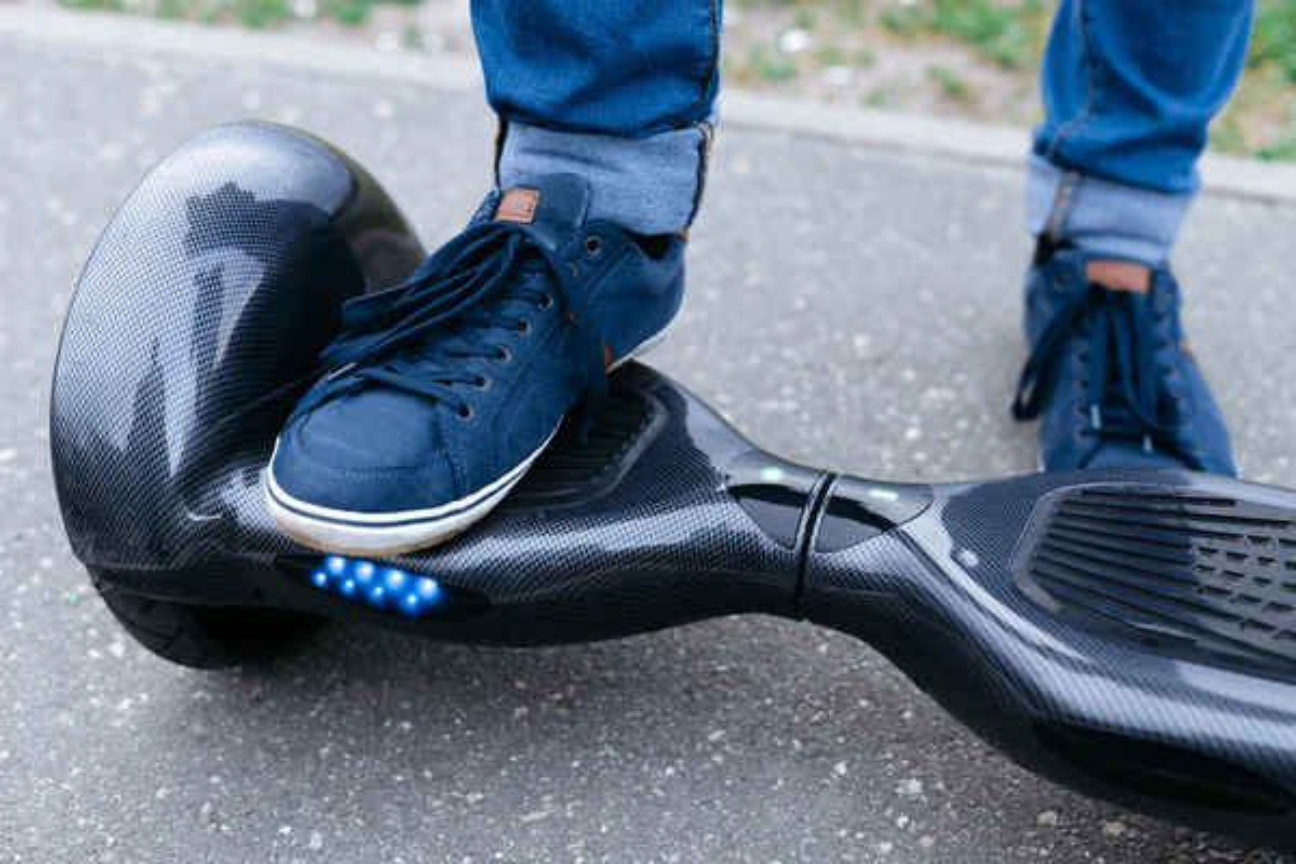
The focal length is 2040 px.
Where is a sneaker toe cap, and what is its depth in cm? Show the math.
Location: (361, 463)
Opposite edges: (275, 454), (452, 471)
Apparent size = sqrt((452 - 275)^2 + (471 - 454)^2) = 178 px
Physical size: about 8.4 cm
Depth = focal length * physical size / apparent size = 2040 * 8.4 / 178 = 96.3 cm
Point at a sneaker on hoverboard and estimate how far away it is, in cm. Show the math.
Location: (469, 370)
Opposite edges: (288, 534), (625, 232)
Apparent size = sqrt((625 - 288)^2 + (534 - 232)^2) = 453 px
Physical size: about 22.5 cm
Depth = focal length * physical size / apparent size = 2040 * 22.5 / 453 = 101.3 cm
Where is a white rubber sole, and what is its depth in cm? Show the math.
Location: (407, 521)
Opposite edges: (303, 543), (679, 318)
Apparent size = sqrt((679 - 303)^2 + (543 - 318)^2) = 438 px
Physical size: about 20.6 cm
Depth = focal length * physical size / apparent size = 2040 * 20.6 / 438 = 95.9 cm
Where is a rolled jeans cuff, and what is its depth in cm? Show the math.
Location: (616, 171)
Opposite edges: (497, 152), (705, 184)
Apparent size = sqrt((705 - 497)^2 + (184 - 152)^2) = 210 px
Physical size: about 11.0 cm
Depth = focal length * physical size / apparent size = 2040 * 11.0 / 210 = 106.9 cm
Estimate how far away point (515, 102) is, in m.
1.059
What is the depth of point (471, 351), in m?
1.018
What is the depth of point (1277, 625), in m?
0.914
